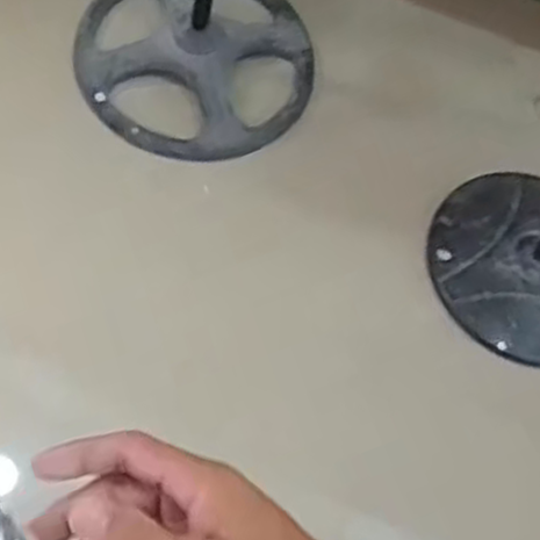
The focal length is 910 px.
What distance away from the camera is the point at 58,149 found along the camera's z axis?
2.02 meters

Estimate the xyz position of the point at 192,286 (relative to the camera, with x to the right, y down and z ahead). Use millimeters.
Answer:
(-193, 39, 2249)

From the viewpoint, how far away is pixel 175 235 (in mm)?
2193

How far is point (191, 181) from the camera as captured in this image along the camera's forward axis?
2147 millimetres

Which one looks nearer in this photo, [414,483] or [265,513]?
[265,513]

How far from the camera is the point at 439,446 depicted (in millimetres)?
2263

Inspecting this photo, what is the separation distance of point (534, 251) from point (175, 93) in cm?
71.0

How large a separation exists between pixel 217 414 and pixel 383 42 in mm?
1005

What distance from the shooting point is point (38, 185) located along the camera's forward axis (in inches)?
80.40

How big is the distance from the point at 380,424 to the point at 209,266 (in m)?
0.55

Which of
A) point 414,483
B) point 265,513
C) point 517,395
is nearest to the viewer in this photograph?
point 265,513

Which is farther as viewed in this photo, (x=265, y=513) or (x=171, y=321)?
(x=171, y=321)

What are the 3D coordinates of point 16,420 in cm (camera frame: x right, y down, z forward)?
(-64.6, 38.6, 230.2)

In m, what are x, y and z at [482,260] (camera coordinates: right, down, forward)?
(0.373, -0.020, 1.699)

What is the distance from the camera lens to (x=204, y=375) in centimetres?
233.5

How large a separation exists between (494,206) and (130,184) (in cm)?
84.1

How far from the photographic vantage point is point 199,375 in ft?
7.65

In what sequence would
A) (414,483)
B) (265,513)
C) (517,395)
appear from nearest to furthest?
(265,513) < (517,395) < (414,483)

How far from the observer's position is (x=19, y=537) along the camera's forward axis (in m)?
0.41

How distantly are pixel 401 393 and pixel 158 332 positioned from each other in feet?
1.97

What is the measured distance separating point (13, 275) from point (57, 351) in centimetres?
25.9

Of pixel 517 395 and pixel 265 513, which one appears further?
pixel 517 395

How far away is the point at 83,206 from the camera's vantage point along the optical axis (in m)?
2.13
